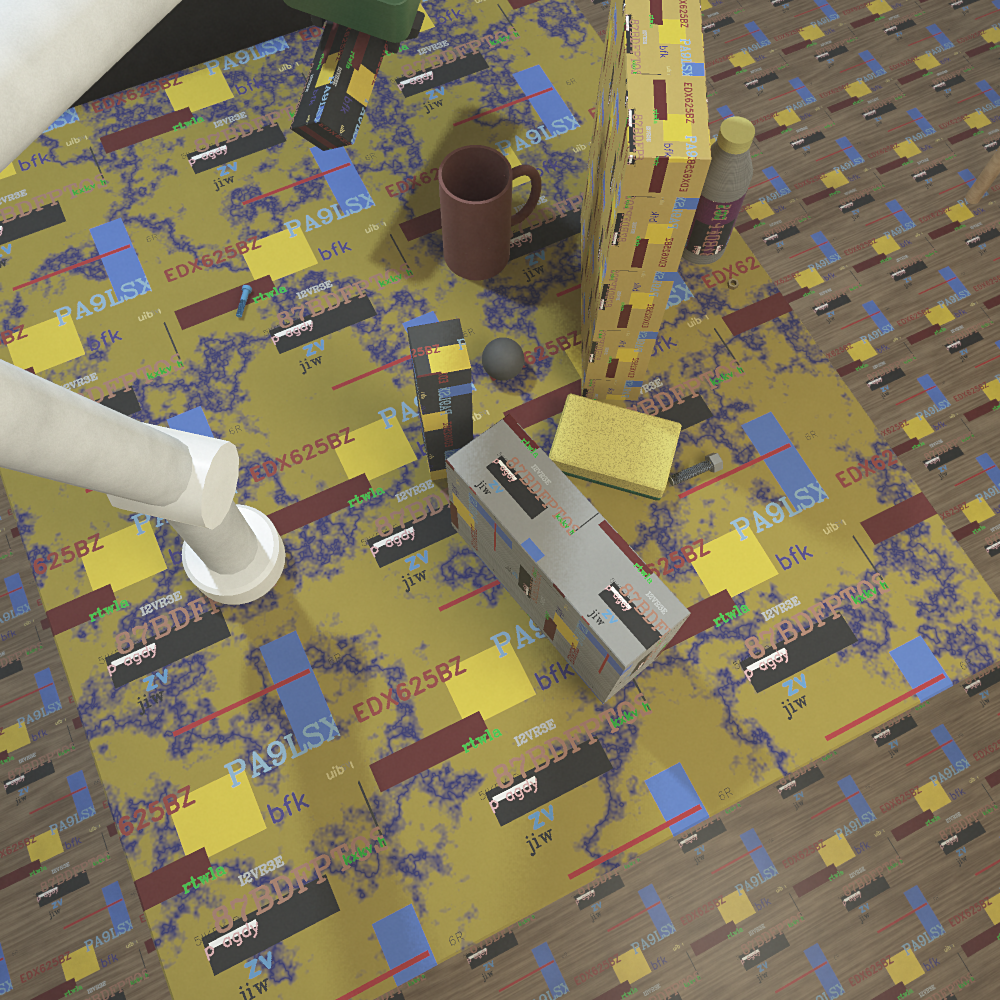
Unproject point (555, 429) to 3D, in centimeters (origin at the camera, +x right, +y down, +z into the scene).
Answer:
(5.2, -6.6, 89.3)

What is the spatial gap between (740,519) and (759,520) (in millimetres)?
17

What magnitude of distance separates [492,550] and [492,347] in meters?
0.207

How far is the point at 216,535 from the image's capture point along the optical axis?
72.3 cm

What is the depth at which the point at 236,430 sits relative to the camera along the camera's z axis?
2.917 feet

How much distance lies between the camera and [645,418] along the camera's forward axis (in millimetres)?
868

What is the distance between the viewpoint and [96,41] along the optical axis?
0.401 metres

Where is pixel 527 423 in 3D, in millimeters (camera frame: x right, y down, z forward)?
(26, -71, 895)

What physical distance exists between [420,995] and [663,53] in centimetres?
123.3

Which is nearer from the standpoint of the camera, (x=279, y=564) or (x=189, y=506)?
(x=189, y=506)

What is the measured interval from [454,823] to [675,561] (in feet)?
0.956

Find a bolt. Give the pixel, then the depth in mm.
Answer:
[697, 469], 866 mm

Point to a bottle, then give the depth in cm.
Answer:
[721, 192], 86.5 cm

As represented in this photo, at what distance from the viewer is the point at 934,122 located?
6.376ft

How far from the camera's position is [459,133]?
1024 millimetres

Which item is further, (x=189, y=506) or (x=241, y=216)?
(x=241, y=216)

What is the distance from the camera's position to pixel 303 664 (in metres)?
0.808

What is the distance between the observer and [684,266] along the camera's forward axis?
0.964 meters

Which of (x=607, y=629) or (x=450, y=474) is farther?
(x=450, y=474)
